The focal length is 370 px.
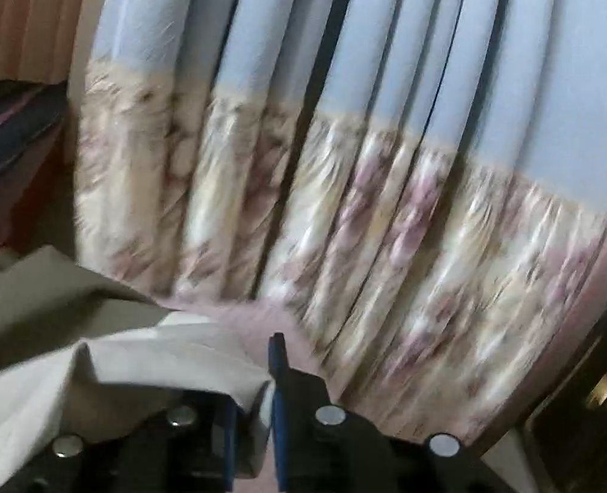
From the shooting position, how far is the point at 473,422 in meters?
0.573

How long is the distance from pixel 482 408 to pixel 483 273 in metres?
0.240

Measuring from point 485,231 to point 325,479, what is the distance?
18.15 inches

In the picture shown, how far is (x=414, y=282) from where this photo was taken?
0.498 metres

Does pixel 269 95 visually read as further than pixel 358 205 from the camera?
No

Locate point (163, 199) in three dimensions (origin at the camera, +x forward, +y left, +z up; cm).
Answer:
(35.4, 14.1, 4.8)

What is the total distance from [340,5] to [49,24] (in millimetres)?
2888

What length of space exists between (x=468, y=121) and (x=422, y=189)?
0.110m

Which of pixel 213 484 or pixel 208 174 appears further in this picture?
pixel 208 174

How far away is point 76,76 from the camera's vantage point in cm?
187.8

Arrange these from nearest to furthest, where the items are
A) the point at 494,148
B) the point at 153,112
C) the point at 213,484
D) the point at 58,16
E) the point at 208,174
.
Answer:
1. the point at 213,484
2. the point at 153,112
3. the point at 208,174
4. the point at 494,148
5. the point at 58,16

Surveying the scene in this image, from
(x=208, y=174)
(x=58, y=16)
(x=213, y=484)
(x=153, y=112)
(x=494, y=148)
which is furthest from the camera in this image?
(x=58, y=16)

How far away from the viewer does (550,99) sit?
408mm

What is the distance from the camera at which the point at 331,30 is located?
34.8 centimetres

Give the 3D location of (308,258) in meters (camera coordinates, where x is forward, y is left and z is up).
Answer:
(0.452, -0.006, -0.015)

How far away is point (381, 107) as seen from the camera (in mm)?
376

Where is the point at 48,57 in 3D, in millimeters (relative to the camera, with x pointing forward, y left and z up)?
(2085, 1917, 1496)

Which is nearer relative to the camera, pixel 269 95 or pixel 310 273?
pixel 269 95

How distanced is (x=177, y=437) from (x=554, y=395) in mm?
845

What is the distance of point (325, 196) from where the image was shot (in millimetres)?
413

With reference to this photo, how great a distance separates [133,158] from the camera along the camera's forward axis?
309 mm

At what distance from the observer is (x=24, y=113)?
1.473 metres

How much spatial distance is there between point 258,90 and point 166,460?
32.6cm
